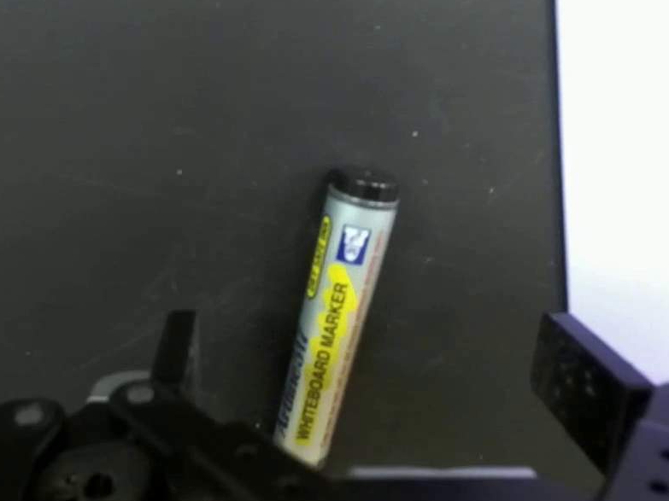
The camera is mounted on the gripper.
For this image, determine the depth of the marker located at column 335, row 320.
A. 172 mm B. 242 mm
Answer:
A.
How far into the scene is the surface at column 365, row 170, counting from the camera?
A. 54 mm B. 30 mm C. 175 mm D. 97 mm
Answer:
C.
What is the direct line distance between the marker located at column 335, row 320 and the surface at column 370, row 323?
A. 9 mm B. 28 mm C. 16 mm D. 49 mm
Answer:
B.
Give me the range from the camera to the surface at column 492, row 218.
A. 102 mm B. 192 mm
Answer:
B.
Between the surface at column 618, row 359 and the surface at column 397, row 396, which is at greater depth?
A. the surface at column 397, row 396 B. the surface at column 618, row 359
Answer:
A.
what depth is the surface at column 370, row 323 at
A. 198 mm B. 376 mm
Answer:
A.
